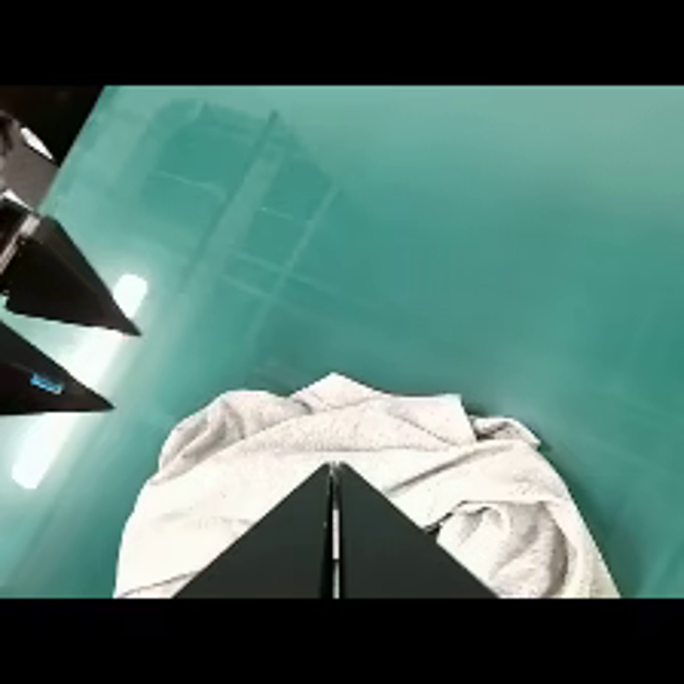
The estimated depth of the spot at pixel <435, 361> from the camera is 59.4 cm.
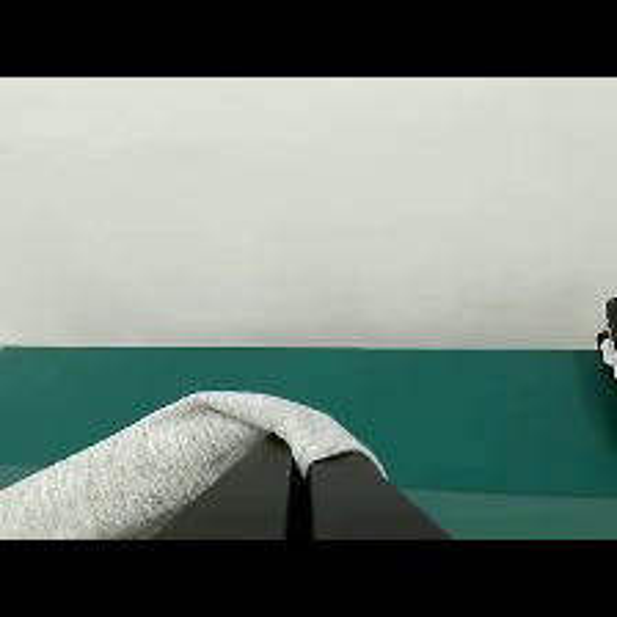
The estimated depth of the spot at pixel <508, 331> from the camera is 88.8 cm.
